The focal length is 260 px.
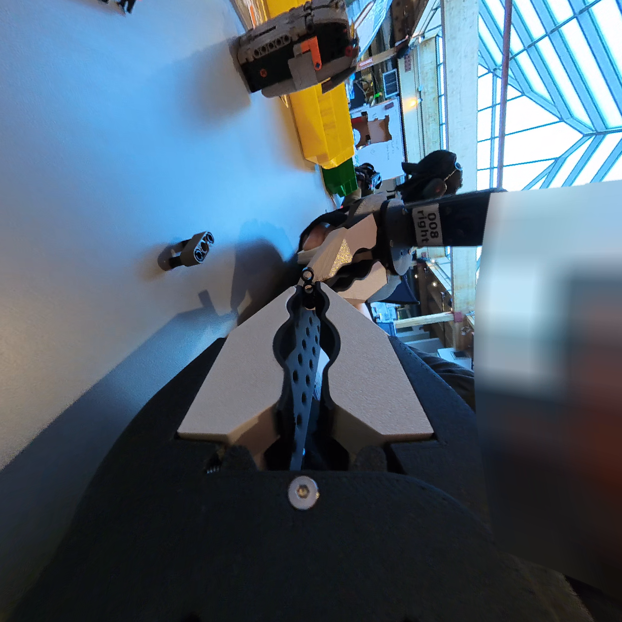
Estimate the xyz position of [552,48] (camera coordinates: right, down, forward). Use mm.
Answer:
(4467, -4862, 4826)

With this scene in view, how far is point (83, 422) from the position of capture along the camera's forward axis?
8.0cm

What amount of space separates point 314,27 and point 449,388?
338 millimetres

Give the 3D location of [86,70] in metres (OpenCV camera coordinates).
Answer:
(-0.087, -0.093, 0.101)

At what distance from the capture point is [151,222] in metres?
0.119

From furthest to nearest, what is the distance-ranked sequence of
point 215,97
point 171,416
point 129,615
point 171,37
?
point 215,97, point 171,37, point 171,416, point 129,615

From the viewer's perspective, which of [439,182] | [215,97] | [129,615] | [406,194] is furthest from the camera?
[406,194]

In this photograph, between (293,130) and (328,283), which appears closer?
(328,283)

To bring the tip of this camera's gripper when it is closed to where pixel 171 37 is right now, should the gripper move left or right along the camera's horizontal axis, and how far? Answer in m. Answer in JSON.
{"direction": "left", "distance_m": 0.085}

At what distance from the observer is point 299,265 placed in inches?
13.15

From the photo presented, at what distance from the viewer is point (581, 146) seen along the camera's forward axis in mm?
4938

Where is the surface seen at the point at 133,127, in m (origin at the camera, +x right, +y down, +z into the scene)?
(-0.081, -0.084, 0.119)

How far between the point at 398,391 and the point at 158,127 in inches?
6.62

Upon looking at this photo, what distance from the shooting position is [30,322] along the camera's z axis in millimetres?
72

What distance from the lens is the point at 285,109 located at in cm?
43.8

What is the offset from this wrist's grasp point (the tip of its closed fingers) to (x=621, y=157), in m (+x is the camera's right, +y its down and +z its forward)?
(5.328, -2.615, 4.329)

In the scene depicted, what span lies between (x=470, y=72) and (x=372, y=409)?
7.346 m

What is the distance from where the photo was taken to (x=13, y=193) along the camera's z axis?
0.073 metres

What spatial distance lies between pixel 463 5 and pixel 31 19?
749.1 centimetres

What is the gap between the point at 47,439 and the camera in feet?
0.233

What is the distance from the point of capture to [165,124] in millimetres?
141

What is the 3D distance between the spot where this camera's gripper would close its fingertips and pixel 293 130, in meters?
0.457

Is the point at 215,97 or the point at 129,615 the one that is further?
the point at 215,97

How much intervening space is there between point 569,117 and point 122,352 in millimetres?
7926

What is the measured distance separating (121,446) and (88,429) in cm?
3.1

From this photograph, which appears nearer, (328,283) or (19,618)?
(19,618)

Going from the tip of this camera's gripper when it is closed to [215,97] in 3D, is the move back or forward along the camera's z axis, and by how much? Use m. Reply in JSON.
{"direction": "forward", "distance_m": 0.050}
